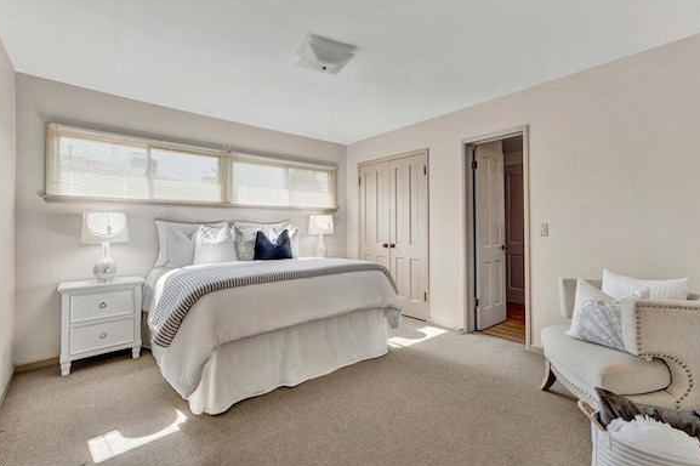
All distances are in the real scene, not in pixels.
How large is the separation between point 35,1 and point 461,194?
3.57m

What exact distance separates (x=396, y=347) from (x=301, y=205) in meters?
2.32

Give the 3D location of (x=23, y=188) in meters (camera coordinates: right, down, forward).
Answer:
(-2.68, -0.37, 2.80)

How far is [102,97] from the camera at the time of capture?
317 cm

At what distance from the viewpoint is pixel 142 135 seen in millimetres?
3381

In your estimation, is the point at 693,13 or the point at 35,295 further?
the point at 35,295

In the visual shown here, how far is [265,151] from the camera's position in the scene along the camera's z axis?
14.0ft

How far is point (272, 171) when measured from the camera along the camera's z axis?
4.32 m

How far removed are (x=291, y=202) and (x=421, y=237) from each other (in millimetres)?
1781

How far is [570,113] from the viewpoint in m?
2.78

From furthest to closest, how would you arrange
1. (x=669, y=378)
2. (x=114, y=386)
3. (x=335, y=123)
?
(x=335, y=123)
(x=114, y=386)
(x=669, y=378)

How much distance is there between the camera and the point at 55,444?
179cm

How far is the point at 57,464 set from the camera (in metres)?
1.64

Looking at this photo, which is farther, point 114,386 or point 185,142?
point 185,142

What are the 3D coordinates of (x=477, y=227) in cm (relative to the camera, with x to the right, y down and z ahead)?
(143, -6, 370)

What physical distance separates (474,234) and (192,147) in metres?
3.24

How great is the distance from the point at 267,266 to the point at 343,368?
1.04 m

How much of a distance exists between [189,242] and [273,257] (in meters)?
0.83

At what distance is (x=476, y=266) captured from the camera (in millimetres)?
3692

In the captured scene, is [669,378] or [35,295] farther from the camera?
[35,295]

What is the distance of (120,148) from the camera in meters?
3.24

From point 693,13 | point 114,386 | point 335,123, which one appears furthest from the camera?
point 335,123

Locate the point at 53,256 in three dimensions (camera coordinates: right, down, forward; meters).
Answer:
(-2.54, 0.20, 2.92)
